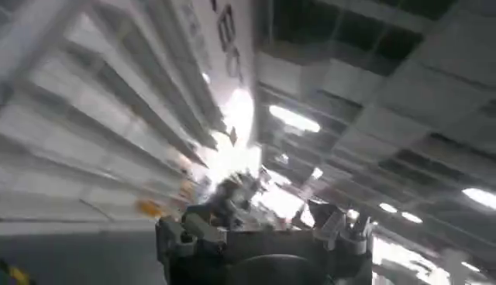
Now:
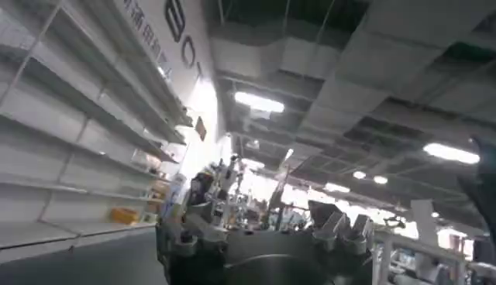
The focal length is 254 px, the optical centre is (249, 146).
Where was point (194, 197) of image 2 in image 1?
[217, 202]
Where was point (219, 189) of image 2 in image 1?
[243, 199]
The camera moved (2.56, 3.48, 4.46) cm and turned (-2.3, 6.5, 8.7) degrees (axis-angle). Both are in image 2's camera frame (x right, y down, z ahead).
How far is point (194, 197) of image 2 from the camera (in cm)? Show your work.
In image 1: (217, 202)
Lens distortion: small
With the camera's turn undone = (217, 202) rotated by (2.3, -6.5, -8.7) degrees = (196, 199)
Shift in x = 196 - 194 = 2 px, too small to triangulate
Estimated depth ~ 441.8 cm
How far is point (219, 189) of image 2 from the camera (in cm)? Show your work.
In image 1: (243, 199)
Lens distortion: small
With the camera's turn undone = (243, 199) rotated by (2.3, -6.5, -8.7) degrees = (222, 191)
Shift in x = 222 - 219 = 3 px, too small to triangulate
Estimated depth ~ 418.4 cm
